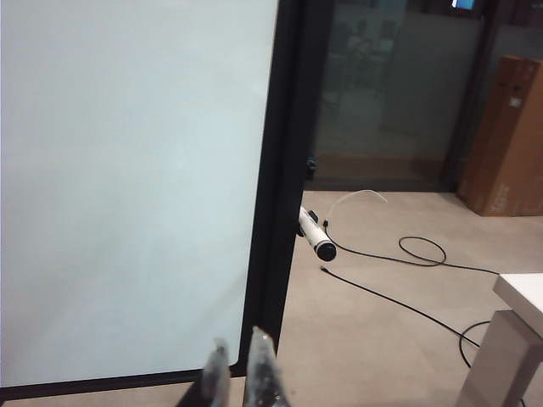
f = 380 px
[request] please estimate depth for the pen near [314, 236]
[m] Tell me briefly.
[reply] I'd say 0.3m.
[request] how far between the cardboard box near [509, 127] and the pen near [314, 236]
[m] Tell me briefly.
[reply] roughly 2.5m
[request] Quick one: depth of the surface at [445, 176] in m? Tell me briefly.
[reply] 2.7m.
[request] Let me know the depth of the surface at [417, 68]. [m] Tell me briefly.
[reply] Depth: 2.4m.
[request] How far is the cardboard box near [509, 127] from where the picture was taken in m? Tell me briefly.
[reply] Close to 2.4m.
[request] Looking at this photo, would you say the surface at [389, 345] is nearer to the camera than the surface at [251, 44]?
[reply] no
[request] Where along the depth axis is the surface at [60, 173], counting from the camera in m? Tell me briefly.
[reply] It's roughly 0.3m from the lens.
